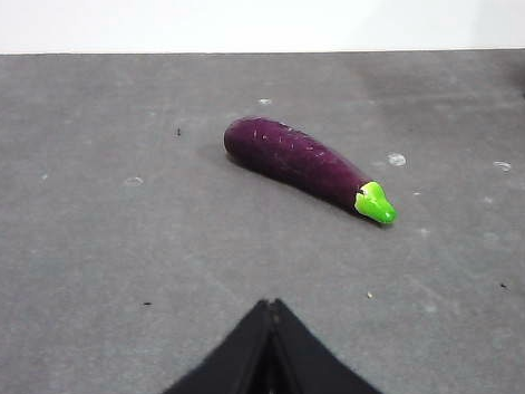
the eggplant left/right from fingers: 0.5 cm to the right
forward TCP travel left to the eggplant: 29.6 cm
